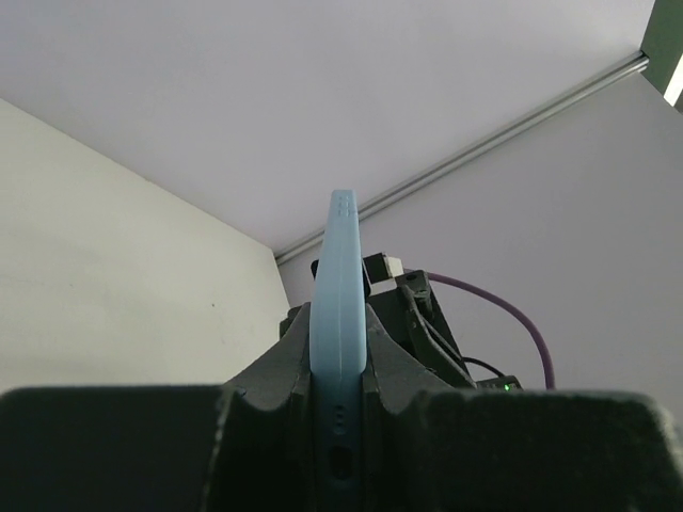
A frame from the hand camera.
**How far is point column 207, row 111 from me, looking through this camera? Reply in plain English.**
By my estimate, point column 207, row 111 is 63.6 cm from the camera.

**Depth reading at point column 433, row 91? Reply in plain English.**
The distance from the camera to point column 433, row 91 is 76.7 cm.

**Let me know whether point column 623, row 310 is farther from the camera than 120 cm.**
nope

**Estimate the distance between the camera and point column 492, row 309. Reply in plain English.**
The range from the camera to point column 492, row 309 is 86.8 cm.

